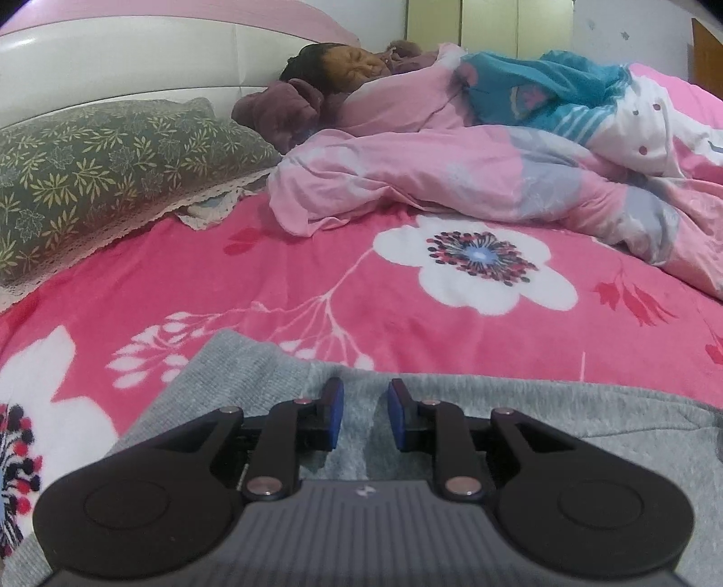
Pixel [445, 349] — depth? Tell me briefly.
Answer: I'd estimate 0.219 m.
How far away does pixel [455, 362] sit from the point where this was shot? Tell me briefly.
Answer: I'd say 0.209 m.
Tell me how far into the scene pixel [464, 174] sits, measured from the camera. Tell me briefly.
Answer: The depth is 0.431 m.
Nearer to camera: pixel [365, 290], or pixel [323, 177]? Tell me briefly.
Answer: Should be pixel [365, 290].
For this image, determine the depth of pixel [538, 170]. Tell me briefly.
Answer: Its depth is about 0.464 m.
